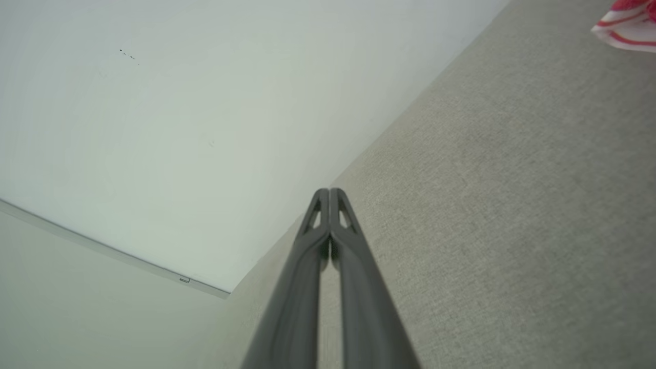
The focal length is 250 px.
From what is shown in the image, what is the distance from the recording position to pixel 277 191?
737 mm

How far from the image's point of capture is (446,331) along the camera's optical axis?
0.166 meters

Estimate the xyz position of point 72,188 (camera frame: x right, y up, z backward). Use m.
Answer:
(-0.786, -0.024, -0.747)

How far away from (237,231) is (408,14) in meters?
0.762

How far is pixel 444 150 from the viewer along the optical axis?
257 millimetres

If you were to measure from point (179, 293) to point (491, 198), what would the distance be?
1.156 m

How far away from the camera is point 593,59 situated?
0.583 ft

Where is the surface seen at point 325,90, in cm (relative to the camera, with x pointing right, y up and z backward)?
(-0.2, 20.7, -57.7)

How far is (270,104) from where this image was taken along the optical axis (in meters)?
0.598

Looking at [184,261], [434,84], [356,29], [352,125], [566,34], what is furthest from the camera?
[184,261]

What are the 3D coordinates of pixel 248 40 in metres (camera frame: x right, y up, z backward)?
(-0.164, 0.297, -0.524)

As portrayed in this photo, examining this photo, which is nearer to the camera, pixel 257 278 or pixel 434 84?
pixel 434 84

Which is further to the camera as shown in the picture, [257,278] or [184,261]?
[184,261]

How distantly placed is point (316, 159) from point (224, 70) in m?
0.300

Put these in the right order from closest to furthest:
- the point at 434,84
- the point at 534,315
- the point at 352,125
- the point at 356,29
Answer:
the point at 534,315, the point at 434,84, the point at 356,29, the point at 352,125

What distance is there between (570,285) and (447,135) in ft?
0.577

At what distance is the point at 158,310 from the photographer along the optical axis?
0.904 meters

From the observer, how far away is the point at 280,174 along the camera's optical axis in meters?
0.704

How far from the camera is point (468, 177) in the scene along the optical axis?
0.215 m

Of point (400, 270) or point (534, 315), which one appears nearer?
point (534, 315)

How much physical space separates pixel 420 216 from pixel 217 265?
2.987 ft

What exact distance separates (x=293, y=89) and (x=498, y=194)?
494 mm

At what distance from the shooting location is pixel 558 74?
19.6 centimetres
